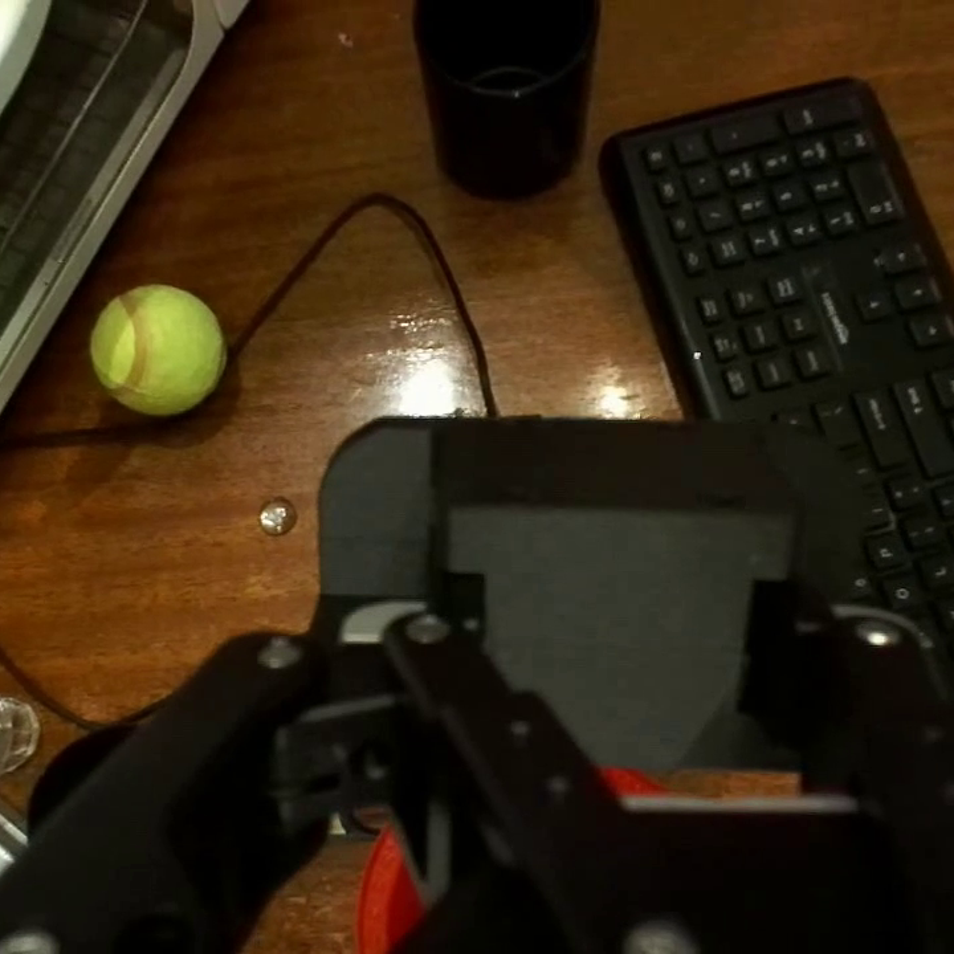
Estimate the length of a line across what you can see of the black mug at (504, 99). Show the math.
True span ≈ 7.4 cm
Opposite edges: (427, 99), (587, 99)
Span in pixels = 587 - 427 = 160 px
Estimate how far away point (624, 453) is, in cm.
15.6
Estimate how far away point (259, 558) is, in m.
0.48
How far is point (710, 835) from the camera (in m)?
0.09
